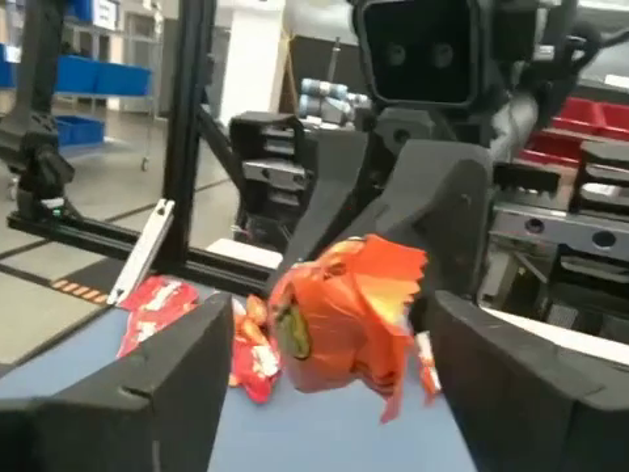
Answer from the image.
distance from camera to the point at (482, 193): 141 millimetres
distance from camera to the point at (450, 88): 167 millimetres
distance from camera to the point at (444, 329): 93 millimetres
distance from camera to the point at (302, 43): 4330 millimetres
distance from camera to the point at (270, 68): 4949 millimetres
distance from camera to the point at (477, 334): 83 millimetres
